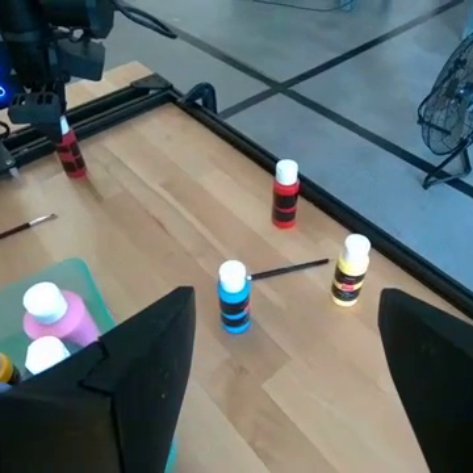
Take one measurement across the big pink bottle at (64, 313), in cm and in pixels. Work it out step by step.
Real span ≈ 5.3 cm
Opposite edges: (25, 308), (92, 318)
Apparent span = √((92 - 25)² + (318 - 308)²) = 68 px
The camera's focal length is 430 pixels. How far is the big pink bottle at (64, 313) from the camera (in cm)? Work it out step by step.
Distance from the camera = focal length · real span / apparent span = 430 · 5.3 / 68 = 33.5 cm
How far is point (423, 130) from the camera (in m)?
2.056
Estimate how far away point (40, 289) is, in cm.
33.5
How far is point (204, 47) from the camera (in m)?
2.802
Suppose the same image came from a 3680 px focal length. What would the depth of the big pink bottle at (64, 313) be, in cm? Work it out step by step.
Distance from the camera = focal length · real span / apparent span = 3680 · 5.3 / 68 = 286.8 cm
